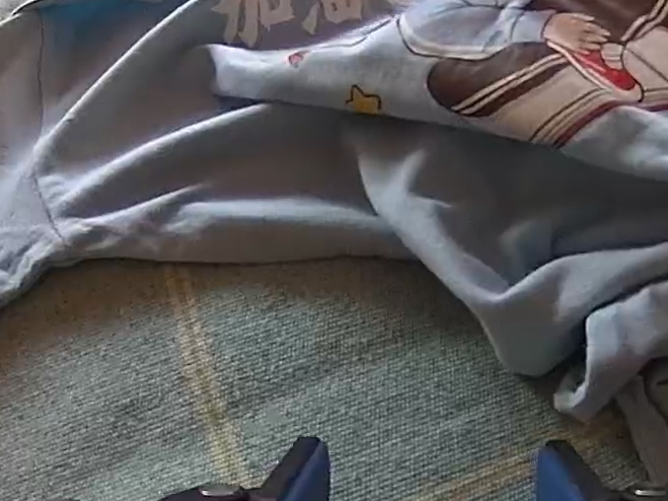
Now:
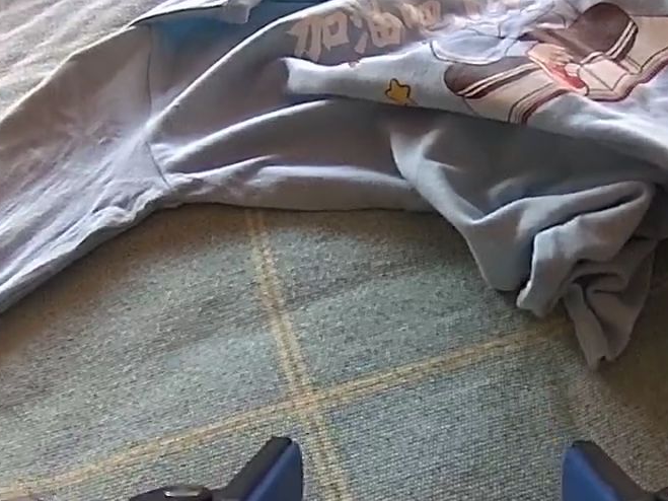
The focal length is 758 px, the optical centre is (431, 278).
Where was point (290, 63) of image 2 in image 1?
[217, 53]
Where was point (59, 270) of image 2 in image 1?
out of view
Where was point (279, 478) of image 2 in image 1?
on the gripper
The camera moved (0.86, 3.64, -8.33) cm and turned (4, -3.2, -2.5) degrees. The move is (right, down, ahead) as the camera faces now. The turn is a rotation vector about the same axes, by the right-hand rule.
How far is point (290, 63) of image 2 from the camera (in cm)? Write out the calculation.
Match in image 1: (217, 53)
Lens distortion: too large to triangulate
Depth ≈ 34.3 cm
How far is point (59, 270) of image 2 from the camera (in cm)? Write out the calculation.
Match in image 1: out of view, so can't triangulate
Depth ≈ 28.6 cm
